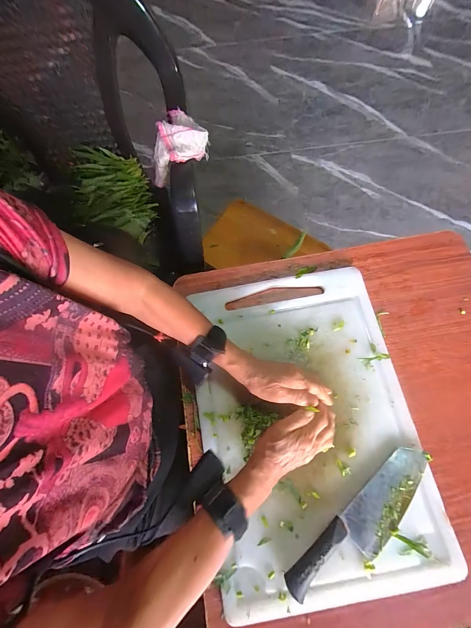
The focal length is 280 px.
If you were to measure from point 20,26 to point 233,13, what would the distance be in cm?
138.3

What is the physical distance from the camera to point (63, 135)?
2.027ft

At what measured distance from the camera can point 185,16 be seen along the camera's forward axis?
1.34m

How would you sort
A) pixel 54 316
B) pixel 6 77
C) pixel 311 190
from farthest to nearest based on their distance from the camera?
pixel 311 190 → pixel 6 77 → pixel 54 316

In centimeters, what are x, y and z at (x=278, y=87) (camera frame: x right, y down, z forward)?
(19.8, -104.8, 127.4)

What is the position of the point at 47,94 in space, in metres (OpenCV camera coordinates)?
(-0.379, -0.442, 0.554)

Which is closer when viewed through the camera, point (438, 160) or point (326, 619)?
point (326, 619)

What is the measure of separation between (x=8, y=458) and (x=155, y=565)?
21.1cm

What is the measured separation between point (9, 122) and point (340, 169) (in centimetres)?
113.0

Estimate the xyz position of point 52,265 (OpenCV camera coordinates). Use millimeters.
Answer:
(-173, -46, 260)

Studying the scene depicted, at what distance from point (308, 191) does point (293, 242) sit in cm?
47.9

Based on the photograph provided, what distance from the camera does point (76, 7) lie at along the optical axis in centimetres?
45.0

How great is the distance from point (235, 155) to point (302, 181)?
31.2 cm

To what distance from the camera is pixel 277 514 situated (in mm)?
417

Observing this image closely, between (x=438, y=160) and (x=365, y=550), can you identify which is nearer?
(x=365, y=550)

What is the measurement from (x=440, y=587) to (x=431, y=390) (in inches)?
10.86

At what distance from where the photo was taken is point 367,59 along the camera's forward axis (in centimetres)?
134.1

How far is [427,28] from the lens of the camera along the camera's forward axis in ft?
4.86

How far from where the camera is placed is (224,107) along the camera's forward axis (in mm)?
1274

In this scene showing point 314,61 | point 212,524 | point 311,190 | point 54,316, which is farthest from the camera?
point 314,61

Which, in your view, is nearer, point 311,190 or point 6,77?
point 6,77

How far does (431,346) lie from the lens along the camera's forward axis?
1.648 feet

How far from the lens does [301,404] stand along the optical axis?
15.31 inches
